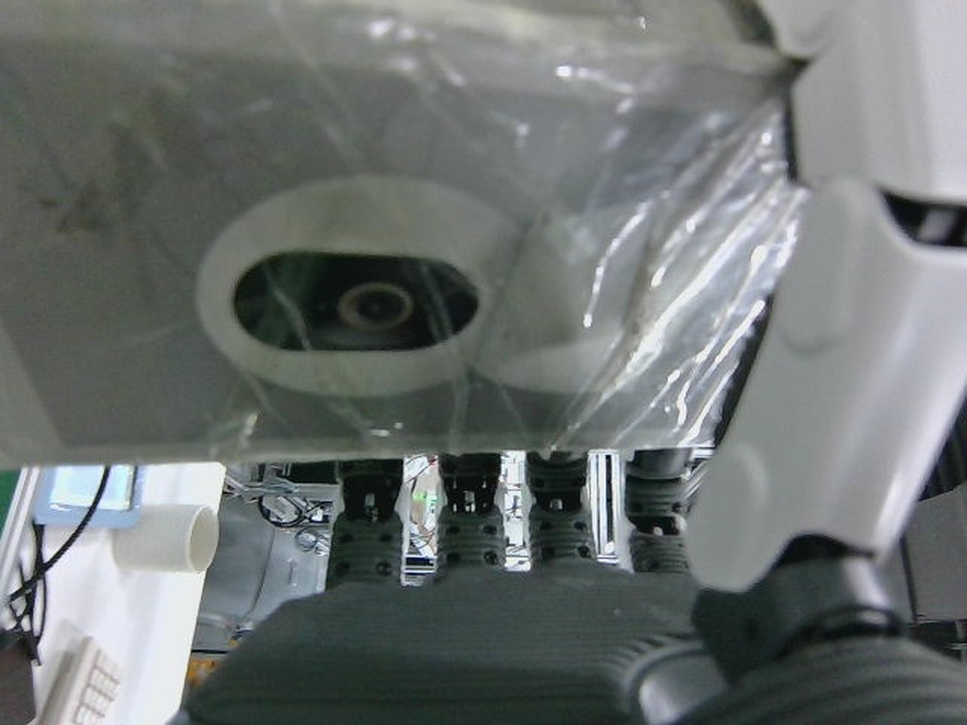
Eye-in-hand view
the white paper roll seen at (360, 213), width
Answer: 43mm
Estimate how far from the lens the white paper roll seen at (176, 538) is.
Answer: 831mm
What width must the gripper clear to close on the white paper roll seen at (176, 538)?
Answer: 77mm
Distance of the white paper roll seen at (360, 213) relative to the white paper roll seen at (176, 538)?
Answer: 844mm
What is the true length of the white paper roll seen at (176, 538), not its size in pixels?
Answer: 125mm
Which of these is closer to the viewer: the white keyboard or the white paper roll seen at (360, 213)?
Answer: the white paper roll
